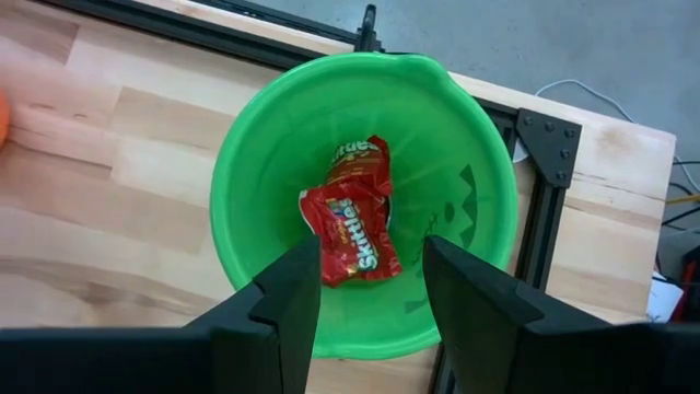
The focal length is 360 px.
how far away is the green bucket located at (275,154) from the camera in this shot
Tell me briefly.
Looks like 9.4 inches.
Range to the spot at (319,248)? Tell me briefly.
3.9 inches from the camera.
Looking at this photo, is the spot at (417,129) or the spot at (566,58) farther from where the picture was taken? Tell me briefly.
The spot at (566,58) is the farther one.
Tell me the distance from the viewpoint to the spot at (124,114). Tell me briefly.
The depth is 12.7 inches.
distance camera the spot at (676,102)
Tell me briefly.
Somewhere near 49.4 inches.
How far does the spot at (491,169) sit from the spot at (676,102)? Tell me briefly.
The distance is about 60.7 inches.
